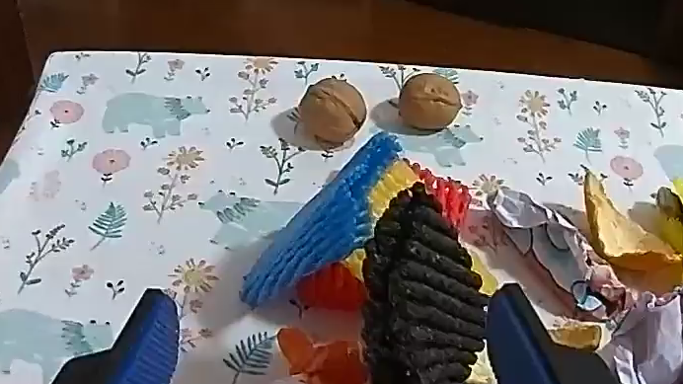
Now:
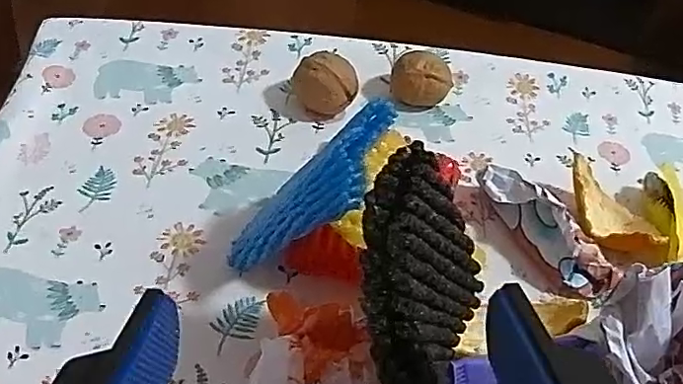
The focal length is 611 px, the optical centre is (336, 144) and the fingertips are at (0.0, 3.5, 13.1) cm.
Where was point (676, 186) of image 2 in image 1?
out of view
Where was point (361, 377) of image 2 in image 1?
out of view
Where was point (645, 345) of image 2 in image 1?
[655, 373]
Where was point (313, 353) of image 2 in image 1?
out of view
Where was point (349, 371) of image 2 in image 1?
out of view
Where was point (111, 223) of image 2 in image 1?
[122, 261]
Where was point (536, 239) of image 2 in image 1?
[548, 262]
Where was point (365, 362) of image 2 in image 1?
out of view
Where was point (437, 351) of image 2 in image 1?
out of view
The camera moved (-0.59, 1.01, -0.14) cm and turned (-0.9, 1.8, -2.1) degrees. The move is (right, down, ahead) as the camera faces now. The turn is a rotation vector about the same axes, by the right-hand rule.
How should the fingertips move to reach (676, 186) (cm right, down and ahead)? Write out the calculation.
Match in image 1: out of view, so can't triangulate
Depth: about 30.3 cm
Right of the camera: about 19.0 cm
Down from the camera: about 2.3 cm
Offset = (right, down, depth) - fingertips = (19.0, 2.3, 30.3) - (0.0, 3.5, 13.1) = (19.0, -1.2, 17.2) cm
Between the fingers? no
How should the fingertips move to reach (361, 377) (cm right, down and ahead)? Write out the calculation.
Match in image 1: out of view, so can't triangulate
Depth: about 19.4 cm
Right of the camera: about 0.9 cm
Down from the camera: about 7.8 cm
Offset = (right, down, depth) - fingertips = (0.9, 7.8, 19.4) - (0.0, 3.5, 13.1) = (0.9, 4.3, 6.3) cm
Between the fingers? no
